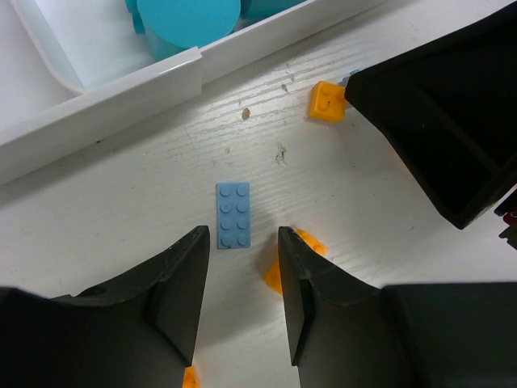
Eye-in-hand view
> If the arm slides the small blue lego near column 234, row 220 to the left in the image, does that move it toward or away from the orange square brick near column 327, row 107?
away from
> Would taping a card over the left half of the image leave the white tray near column 90, row 48 mostly uncovered?
no
> Picture this frame reflected across its horizontal center line. On which side of the orange square brick near column 327, row 107, left or right, does the small blue lego near column 234, row 220 land?
left
